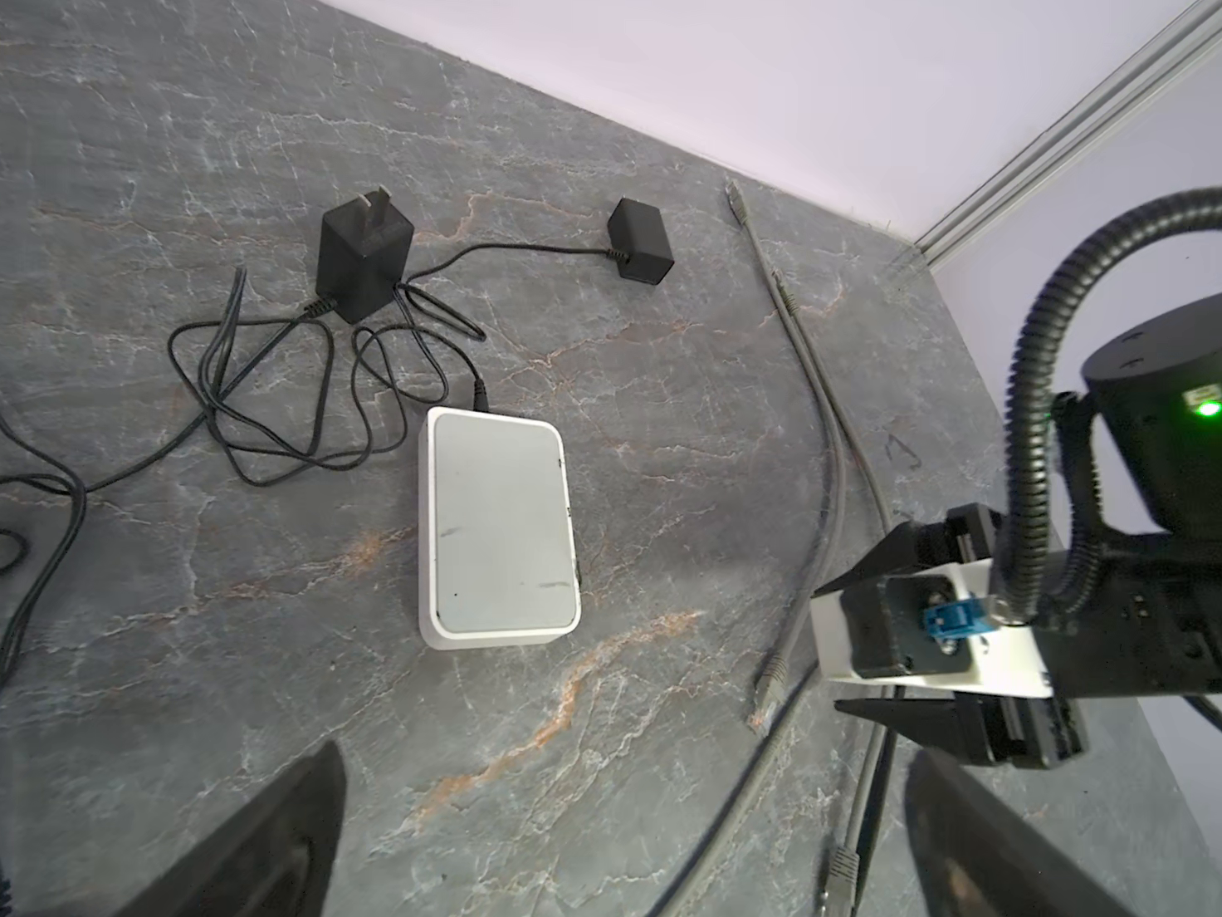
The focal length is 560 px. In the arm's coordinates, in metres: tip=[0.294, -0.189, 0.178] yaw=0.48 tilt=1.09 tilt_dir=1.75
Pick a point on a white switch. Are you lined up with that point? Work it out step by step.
White switch: pixel (501, 530)
Going straight down, the gripper lands at: (395, 820)
Offset right in the image ≈ 0.023 m
Offset up in the image ≈ 0.109 m
Image right, in the arm's axes = (cos(yaw), sin(yaw)) = (cos(0.48), sin(0.48)) = (0.887, 0.462)
Image up, in the arm's axes = (-sin(yaw), cos(yaw)) = (-0.462, 0.887)
Move = offset right × image right + offset up × image up = 0.023 × (0.887, 0.462) + 0.109 × (-0.462, 0.887) = (-0.030, 0.107) m
Target = tip + move = (0.294, -0.189) + (-0.030, 0.107) = (0.264, -0.082) m
Distance to move = √((-0.030)² + 0.107²) = 0.111 m
Lined up (within 0.02 m)? 0.111 ≥ 0.02, so no
